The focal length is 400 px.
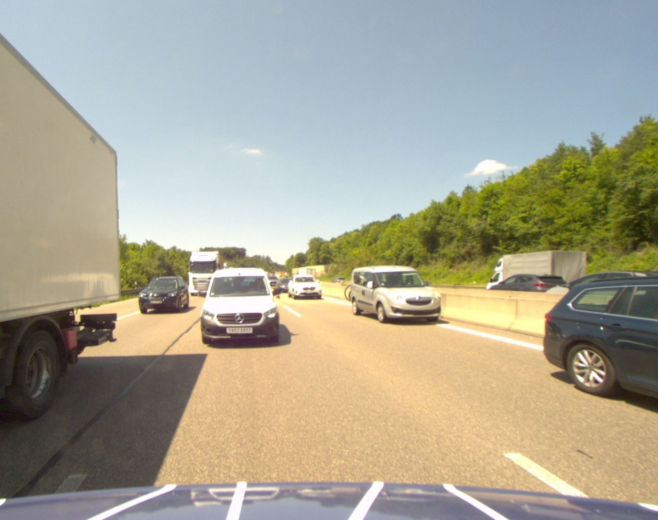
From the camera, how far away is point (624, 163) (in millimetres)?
44179

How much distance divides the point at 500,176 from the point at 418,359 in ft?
220

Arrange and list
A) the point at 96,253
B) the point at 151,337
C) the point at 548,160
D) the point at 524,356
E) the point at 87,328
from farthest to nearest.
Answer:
the point at 548,160, the point at 151,337, the point at 524,356, the point at 87,328, the point at 96,253

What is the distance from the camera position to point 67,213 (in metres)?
4.79

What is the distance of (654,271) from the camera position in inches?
1577

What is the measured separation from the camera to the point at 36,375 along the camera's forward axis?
12.9 ft

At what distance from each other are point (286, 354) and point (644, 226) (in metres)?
46.1

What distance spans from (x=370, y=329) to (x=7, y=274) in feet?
34.5

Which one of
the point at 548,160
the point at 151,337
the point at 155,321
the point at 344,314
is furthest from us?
the point at 548,160

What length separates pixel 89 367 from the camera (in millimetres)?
6829

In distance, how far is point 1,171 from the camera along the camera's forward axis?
3332 millimetres

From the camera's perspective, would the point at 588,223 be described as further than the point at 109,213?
Yes

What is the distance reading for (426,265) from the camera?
82753 mm

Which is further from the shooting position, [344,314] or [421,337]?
[344,314]

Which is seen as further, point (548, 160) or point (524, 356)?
point (548, 160)

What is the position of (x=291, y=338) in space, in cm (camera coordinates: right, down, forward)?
(-110, 211, 1070)

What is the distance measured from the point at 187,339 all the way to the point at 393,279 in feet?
29.3

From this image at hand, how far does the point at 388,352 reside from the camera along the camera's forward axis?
8826mm

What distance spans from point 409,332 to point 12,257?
1029cm

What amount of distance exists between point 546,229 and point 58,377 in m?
56.6

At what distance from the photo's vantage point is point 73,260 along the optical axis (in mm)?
4891

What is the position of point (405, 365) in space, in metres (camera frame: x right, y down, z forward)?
(1.25, 1.91, 7.58)

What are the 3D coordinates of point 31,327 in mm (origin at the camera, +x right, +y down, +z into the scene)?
(-3261, 732, 3790)
